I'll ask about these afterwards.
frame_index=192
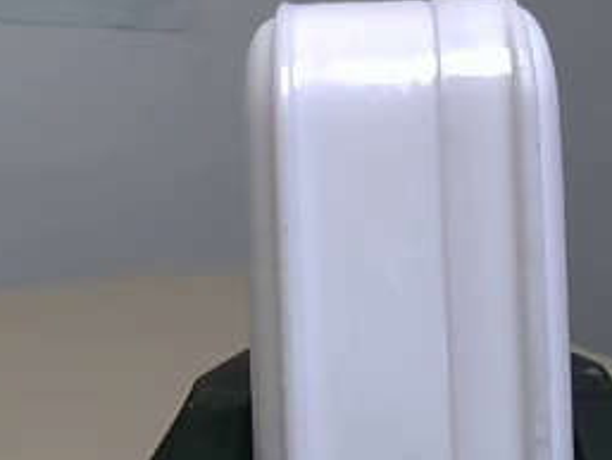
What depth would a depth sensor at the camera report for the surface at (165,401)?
68.3 centimeters.
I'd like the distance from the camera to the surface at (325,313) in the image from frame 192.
8.3 centimeters.
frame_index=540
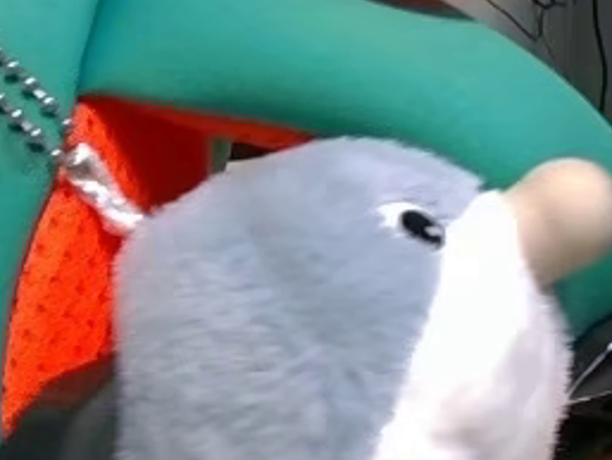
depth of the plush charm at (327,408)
10.5 centimeters.
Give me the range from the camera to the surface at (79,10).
14.7 centimeters.
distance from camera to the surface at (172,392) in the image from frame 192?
70.0 centimeters.
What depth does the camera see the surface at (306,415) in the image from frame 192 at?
8.1 centimeters.
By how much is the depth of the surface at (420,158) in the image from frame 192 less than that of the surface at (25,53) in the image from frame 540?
5.3 centimeters.
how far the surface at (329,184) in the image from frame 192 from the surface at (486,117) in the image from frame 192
1.6 centimeters.
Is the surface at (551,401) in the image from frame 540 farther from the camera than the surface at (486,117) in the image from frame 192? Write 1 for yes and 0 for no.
1
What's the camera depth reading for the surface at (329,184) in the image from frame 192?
8.6 centimeters.
